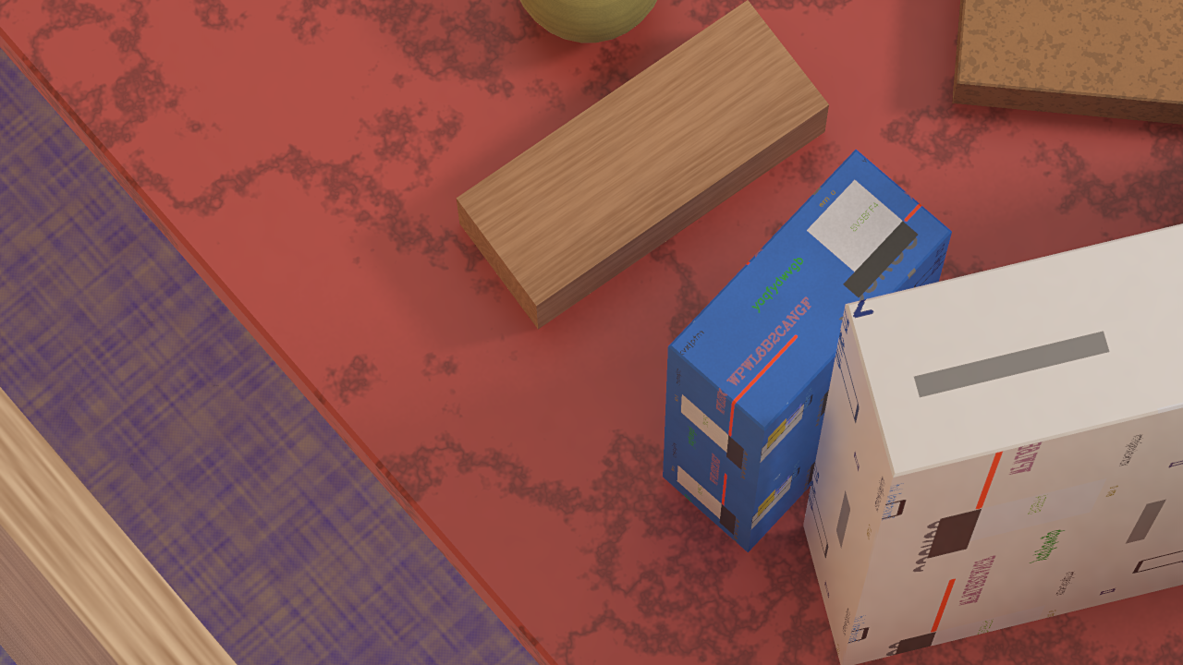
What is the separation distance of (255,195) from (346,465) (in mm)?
717

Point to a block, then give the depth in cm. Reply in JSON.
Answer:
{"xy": [642, 163], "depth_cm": 146.3}

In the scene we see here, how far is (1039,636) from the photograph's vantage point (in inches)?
56.91

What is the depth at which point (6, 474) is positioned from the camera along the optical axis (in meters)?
0.914

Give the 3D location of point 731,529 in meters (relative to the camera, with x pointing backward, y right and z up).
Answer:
(-1.444, 0.050, -0.071)

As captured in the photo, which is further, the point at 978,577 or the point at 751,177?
the point at 751,177

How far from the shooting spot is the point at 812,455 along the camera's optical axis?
1.411 metres

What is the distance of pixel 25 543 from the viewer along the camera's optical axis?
2.985ft

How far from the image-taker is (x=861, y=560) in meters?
1.297

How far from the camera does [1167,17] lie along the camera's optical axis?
1.485 metres

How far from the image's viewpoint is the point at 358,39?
1.510 metres

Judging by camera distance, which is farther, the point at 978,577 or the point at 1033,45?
the point at 1033,45

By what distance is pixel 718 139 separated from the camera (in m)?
1.465

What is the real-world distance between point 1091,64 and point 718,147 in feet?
0.465

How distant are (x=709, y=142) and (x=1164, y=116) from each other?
0.171m

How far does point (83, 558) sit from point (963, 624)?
56.9cm

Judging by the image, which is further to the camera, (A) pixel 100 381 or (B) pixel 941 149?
(A) pixel 100 381

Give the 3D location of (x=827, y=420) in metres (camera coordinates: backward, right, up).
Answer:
(-1.300, 0.076, -0.028)
